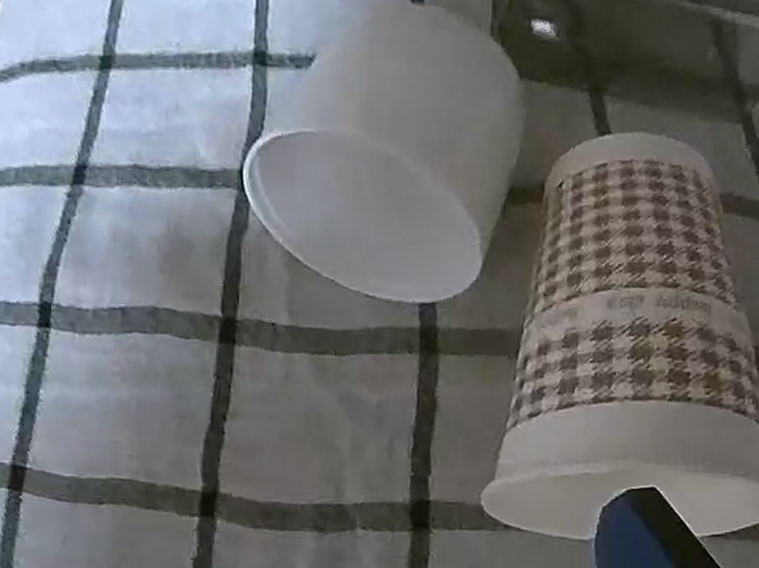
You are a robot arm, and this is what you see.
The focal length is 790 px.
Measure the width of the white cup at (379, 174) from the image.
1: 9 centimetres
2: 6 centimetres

2

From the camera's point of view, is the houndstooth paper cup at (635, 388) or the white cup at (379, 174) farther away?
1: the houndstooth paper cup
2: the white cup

2

